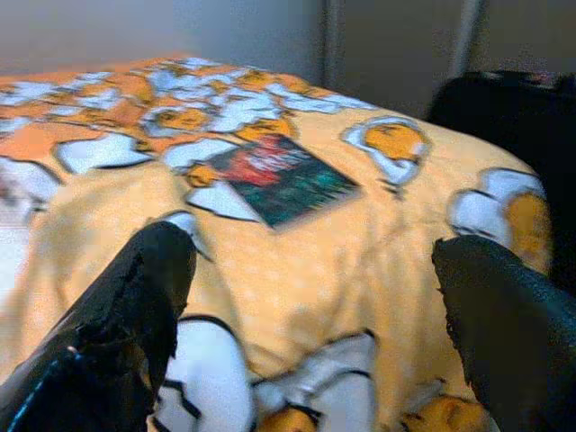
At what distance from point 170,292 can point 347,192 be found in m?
0.403

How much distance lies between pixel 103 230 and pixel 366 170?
0.336 m

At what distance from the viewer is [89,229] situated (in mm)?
358

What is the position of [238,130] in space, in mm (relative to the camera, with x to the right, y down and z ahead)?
(-85, -146, 658)

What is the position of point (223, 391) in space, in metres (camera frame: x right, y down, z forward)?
(-0.047, 0.138, 0.280)

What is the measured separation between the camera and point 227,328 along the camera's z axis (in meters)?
0.303

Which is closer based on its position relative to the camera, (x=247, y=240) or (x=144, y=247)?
(x=144, y=247)

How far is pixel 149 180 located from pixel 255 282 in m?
0.185

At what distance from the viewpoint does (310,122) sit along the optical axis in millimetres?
672

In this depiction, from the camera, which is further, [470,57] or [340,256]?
[470,57]

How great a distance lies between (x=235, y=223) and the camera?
431 millimetres

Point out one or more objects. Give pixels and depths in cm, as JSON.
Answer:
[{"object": "yellow blanket", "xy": [360, 253], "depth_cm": 39.9}]

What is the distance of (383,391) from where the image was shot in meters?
0.379

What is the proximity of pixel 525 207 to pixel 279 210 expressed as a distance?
376 mm

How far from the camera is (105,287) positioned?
0.218ft

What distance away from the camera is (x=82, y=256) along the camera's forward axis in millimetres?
330

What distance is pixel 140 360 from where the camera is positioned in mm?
66

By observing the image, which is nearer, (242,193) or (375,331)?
(375,331)
